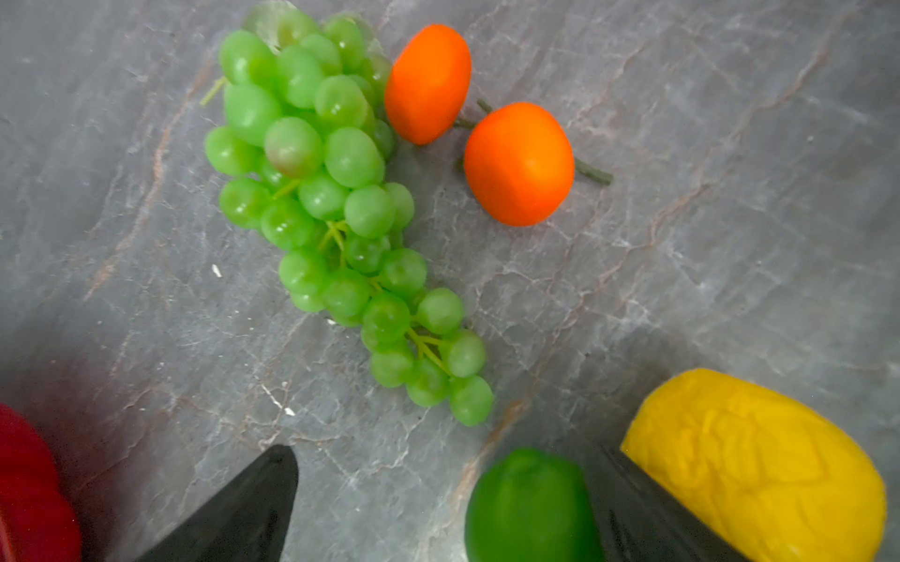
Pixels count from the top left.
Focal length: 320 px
Is the list [the orange-red fruit at (520,160), the yellow fruit at (767,471)] already sorted by image x from largest to smallest, with x growing rightward?

no

With respect to the yellow fruit at (767,471), does a rightward slide of the gripper in the camera image move it toward it or away from it?

toward it

Which of the yellow fruit at (767,471) or the orange-red fruit at (520,160) could a straight wire from the camera reach using the shorter length?

the yellow fruit

